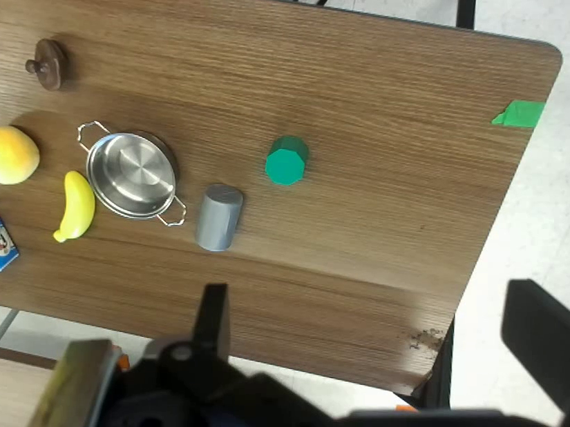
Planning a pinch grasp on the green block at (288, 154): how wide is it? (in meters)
0.038
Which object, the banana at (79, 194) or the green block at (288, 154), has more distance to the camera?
banana
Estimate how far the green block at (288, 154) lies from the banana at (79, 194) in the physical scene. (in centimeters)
25.5
